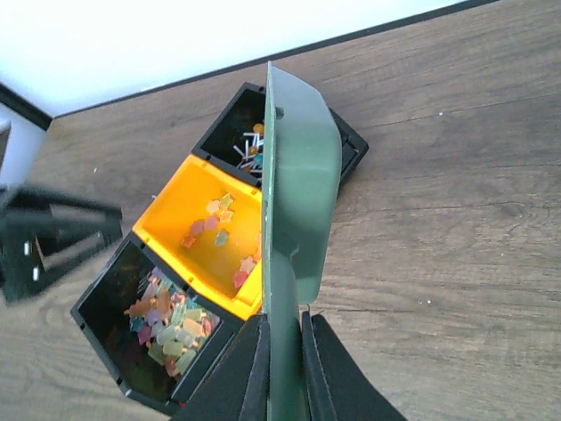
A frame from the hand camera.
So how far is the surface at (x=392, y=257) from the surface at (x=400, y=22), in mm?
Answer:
370 mm
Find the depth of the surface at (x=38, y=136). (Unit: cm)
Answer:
82.9 cm
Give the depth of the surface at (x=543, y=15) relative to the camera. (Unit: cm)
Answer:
41.8 cm
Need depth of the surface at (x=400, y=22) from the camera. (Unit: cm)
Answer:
51.8 cm
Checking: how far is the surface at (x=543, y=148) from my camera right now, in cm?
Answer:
35.5 cm
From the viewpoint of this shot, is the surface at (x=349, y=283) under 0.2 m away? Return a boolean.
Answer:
false
